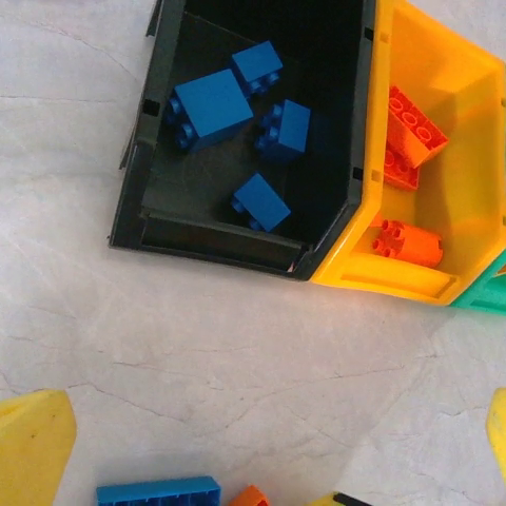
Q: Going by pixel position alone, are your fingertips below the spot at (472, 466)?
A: No.
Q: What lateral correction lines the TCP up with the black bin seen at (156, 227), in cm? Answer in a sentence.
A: The lateral offset of the black bin seen at (156, 227) from the gripper fingertips is 6.2 centimetres left.
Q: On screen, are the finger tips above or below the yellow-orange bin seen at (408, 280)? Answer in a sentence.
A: In the frame, the finger tips are below the yellow-orange bin seen at (408, 280).
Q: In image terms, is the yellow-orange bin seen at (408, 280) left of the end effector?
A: No.
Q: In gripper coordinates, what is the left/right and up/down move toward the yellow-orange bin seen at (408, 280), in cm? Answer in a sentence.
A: The alignment correction needed for the yellow-orange bin seen at (408, 280) in the tool frame is 9.0 centimetres right and 6.8 centimetres down.
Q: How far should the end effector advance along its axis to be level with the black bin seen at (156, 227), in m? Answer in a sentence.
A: Along where the gripper points, the separation between its tips and the black bin seen at (156, 227) is 0.130 metres.
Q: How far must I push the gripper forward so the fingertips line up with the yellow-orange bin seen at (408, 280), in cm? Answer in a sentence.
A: Only counting the approach direction, the yellow-orange bin seen at (408, 280) is forward of the fingertip plane by 17.9 centimetres.
